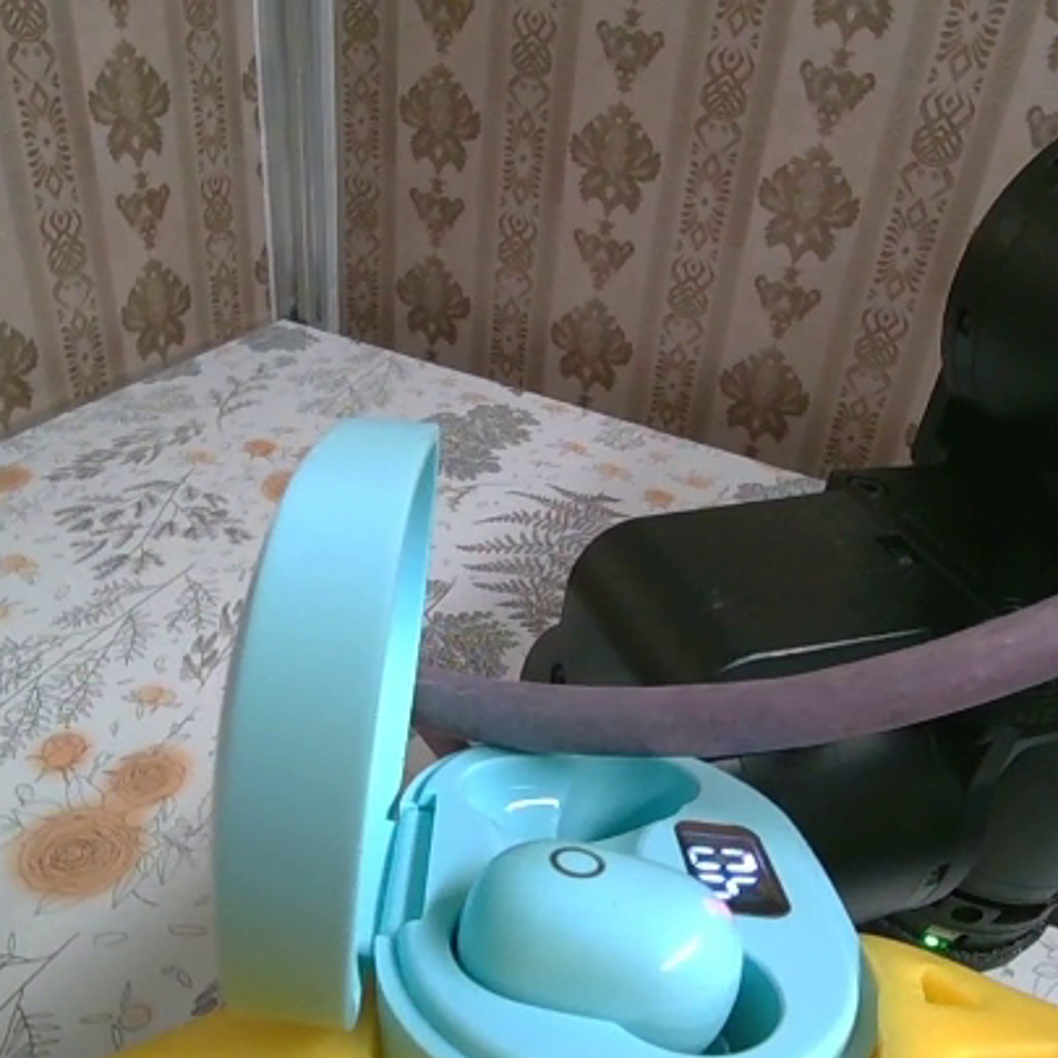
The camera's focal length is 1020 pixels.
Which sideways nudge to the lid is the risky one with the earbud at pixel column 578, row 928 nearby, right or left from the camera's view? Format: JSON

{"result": "right"}

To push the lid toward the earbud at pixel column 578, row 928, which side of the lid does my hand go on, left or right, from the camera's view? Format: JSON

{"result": "left"}

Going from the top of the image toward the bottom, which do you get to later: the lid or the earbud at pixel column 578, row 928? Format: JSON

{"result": "the earbud"}

